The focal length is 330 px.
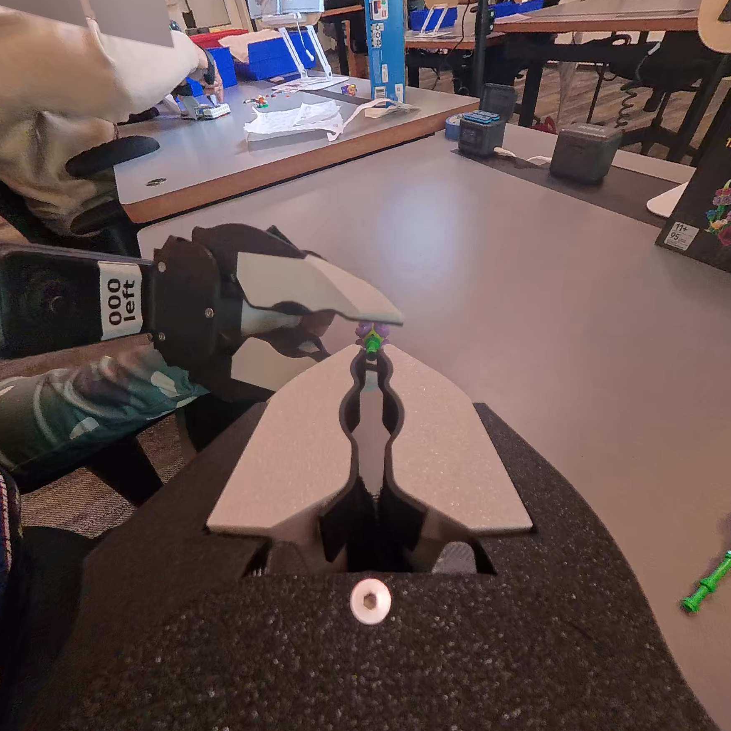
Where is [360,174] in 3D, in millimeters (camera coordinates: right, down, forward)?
(-9, -352, 622)

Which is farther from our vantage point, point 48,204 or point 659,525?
point 48,204

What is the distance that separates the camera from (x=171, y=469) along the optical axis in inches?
42.66

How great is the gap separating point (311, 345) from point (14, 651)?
0.220 meters

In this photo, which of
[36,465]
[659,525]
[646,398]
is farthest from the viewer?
[36,465]

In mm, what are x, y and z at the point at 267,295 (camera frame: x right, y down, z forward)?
(-51, -36, 175)

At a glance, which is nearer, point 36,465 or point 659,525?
point 659,525

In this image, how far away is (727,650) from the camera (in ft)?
0.501

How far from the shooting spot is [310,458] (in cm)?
7.8

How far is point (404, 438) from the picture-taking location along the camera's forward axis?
0.084 metres

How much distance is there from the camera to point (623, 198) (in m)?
0.450

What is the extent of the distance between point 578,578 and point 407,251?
41.5 centimetres

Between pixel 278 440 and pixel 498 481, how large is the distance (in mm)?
52

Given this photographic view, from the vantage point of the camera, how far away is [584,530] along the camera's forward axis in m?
0.063

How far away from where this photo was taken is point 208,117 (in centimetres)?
92.0

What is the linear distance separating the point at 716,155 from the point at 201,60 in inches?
39.32

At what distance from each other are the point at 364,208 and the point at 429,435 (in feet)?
1.686

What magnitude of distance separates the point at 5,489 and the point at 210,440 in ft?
0.367

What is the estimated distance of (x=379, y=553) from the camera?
0.202m

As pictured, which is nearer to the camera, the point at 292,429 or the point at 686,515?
the point at 292,429

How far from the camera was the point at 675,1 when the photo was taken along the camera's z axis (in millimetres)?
1405

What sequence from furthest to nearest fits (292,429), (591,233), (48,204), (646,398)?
(48,204) → (591,233) → (646,398) → (292,429)

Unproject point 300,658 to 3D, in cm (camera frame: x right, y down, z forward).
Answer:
(-0.8, 3.9, 4.4)
